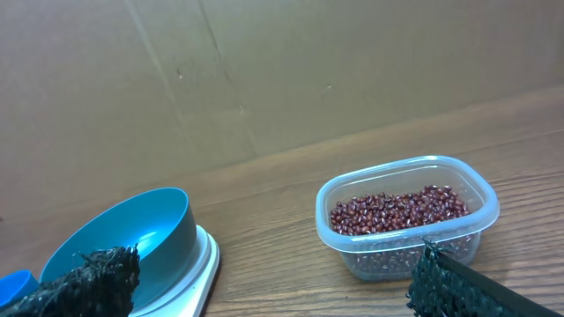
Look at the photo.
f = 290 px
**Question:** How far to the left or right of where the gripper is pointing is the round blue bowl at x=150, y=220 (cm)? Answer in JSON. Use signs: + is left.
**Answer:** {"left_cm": 18.6}

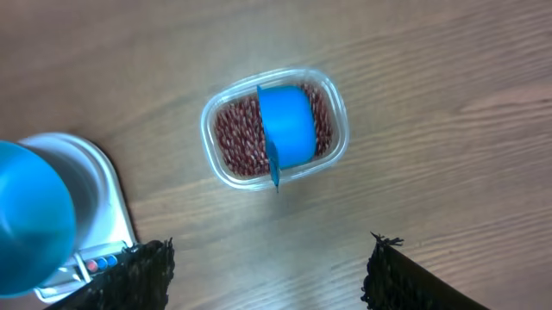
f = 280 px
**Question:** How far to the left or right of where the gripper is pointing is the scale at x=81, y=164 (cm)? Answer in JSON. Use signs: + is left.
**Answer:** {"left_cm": 24.0}

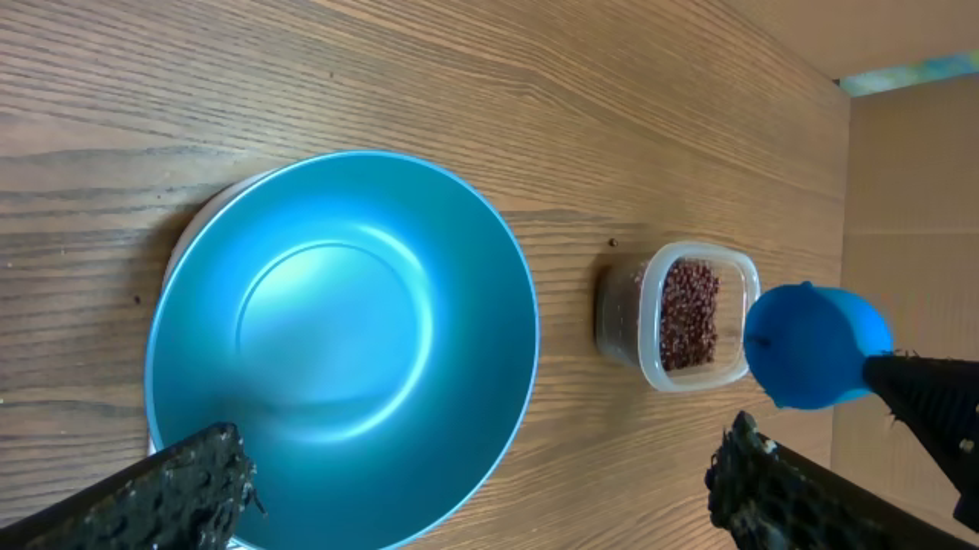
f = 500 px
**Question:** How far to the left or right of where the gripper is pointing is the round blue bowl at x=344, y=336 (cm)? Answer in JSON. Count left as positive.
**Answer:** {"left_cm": 7.7}

